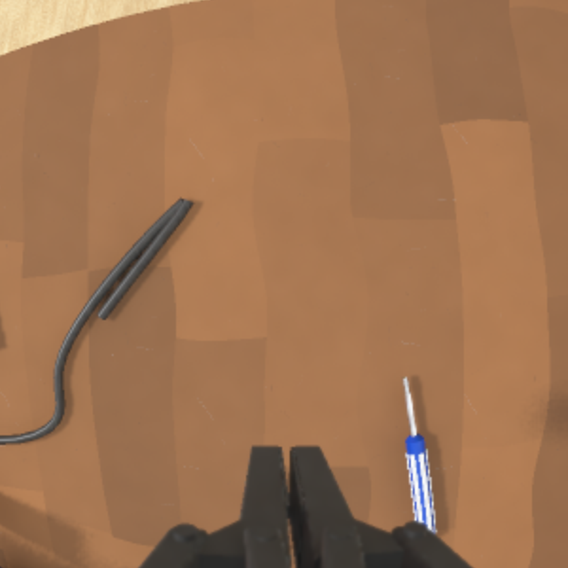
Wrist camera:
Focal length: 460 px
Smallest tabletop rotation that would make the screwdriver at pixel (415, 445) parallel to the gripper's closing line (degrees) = 76
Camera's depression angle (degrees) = 83
